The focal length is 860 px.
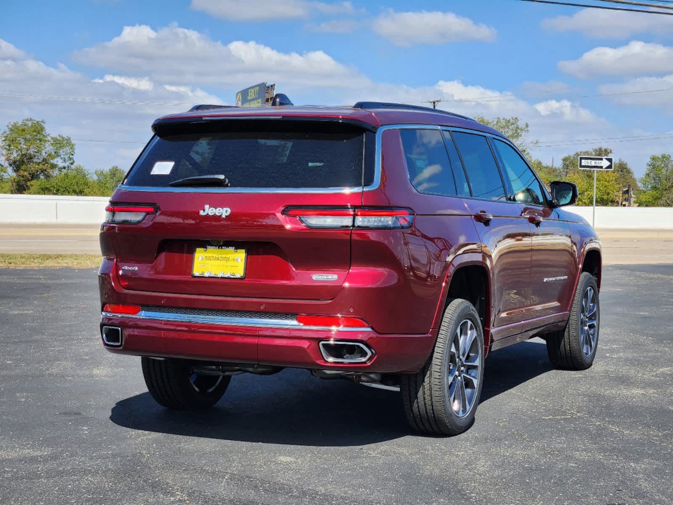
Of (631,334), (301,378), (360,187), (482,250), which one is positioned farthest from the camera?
(631,334)

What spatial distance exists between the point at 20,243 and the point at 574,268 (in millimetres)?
22994

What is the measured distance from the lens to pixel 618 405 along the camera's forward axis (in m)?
6.05

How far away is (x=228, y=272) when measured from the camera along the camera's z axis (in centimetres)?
459

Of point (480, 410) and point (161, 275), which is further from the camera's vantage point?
point (480, 410)

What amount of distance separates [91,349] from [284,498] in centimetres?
459

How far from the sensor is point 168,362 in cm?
543

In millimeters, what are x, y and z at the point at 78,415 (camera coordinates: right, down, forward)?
(-1669, 1055, 5570)

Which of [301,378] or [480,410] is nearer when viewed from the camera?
[480,410]

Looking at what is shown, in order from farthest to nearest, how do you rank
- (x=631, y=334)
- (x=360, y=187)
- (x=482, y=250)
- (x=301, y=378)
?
(x=631, y=334), (x=301, y=378), (x=482, y=250), (x=360, y=187)

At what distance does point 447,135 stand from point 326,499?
103 inches

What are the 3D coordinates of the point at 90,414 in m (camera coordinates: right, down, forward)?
(-1.60, 1.05, 5.59)

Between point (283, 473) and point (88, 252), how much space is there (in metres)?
19.7

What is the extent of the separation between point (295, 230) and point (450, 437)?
1672 mm

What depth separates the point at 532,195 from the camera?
6602 millimetres

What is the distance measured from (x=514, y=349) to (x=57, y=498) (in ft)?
18.9

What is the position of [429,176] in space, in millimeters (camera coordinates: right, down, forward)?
(544, -444, 5055)

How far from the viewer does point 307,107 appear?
5012mm

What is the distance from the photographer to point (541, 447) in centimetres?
495

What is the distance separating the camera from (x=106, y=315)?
4930mm

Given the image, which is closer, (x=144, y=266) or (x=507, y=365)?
(x=144, y=266)

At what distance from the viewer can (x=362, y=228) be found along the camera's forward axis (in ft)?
14.5

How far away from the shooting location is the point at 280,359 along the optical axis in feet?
14.6
